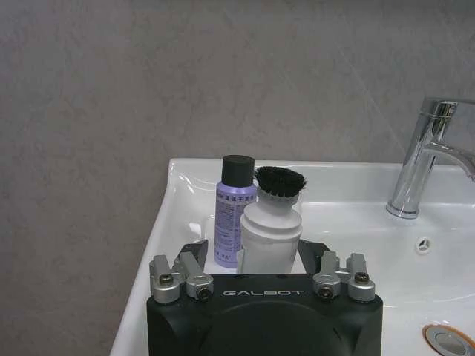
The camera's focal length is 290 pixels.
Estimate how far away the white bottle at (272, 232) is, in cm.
17.7
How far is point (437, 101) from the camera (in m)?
0.407
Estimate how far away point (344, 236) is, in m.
0.426
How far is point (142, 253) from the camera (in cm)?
53.4
